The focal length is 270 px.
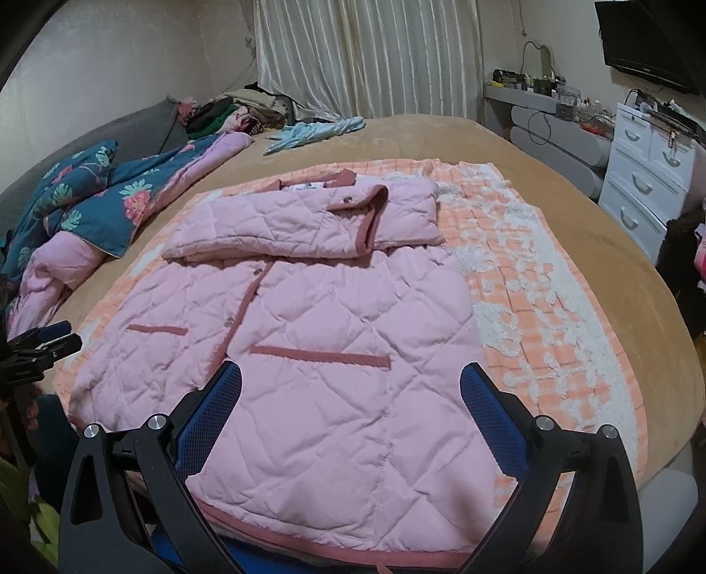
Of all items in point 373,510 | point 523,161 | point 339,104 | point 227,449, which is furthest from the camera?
point 339,104

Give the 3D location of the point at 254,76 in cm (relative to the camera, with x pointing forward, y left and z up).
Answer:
(203.6, 101.3, 223.4)

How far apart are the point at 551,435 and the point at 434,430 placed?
14.0 cm

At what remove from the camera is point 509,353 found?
24.3cm

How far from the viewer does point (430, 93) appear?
2067mm

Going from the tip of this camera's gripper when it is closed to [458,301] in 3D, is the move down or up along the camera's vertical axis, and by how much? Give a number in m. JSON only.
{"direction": "up", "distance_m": 0.025}

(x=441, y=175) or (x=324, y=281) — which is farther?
(x=441, y=175)

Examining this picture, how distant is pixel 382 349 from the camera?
0.245 m

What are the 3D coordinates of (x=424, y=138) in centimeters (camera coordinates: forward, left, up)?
(92.7, -29.2, 60.1)

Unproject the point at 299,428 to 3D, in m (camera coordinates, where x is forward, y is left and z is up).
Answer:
(0.191, 0.041, -0.109)

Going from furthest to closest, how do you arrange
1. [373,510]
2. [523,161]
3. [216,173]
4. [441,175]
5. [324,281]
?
[216,173] → [523,161] → [441,175] → [324,281] → [373,510]

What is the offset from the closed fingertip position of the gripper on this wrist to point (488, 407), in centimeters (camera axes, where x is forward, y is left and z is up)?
(-4.9, -4.7, -0.5)

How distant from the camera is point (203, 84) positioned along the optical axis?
6.529ft

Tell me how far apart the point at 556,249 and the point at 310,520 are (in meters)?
0.481

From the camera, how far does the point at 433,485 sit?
14.4 cm

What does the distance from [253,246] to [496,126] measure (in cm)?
294.4

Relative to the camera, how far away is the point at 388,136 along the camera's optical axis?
3.311 ft

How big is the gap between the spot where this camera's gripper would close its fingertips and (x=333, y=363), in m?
0.115

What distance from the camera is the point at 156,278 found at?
404 millimetres

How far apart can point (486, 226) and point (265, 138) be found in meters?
1.572

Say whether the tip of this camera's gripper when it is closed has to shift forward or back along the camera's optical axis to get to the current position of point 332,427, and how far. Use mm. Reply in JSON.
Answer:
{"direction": "forward", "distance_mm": 60}

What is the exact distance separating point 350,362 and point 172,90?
115.04 inches

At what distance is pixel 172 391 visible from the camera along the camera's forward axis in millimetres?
230

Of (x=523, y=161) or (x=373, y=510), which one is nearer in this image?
(x=373, y=510)

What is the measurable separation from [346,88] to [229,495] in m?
2.906

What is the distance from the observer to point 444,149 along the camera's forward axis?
785mm

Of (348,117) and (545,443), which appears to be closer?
(545,443)
